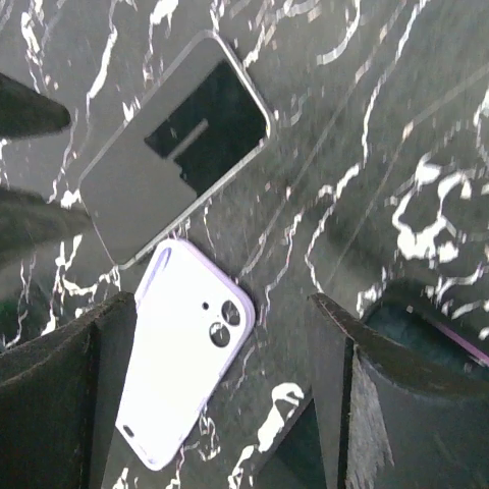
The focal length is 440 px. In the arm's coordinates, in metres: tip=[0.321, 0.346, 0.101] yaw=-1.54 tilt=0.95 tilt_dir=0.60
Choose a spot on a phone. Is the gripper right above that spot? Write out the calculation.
Phone: at (197, 311)
Where the gripper would land: (325, 268)
Gap right in the image ≈ -0.085 m
Gap up in the image ≈ -0.034 m
Image right, in the arm's axes = (cos(yaw), sin(yaw)) = (cos(-1.54), sin(-1.54)) = (0.031, -1.000)
Image up, in the arm's axes = (-sin(yaw), cos(yaw)) = (1.000, 0.031)
Move = gap right · image right + gap up · image up = -0.085 · (0.031, -1.000) + (-0.034) · (1.000, 0.031) = (-0.037, 0.084) m
New position = tip + move = (0.321, 0.346) + (-0.037, 0.084) = (0.284, 0.430) m
Length of the move = √((-0.037)² + 0.084²) = 0.092 m
Lined up (within 0.02 m)? 0.092 ≥ 0.02, so no
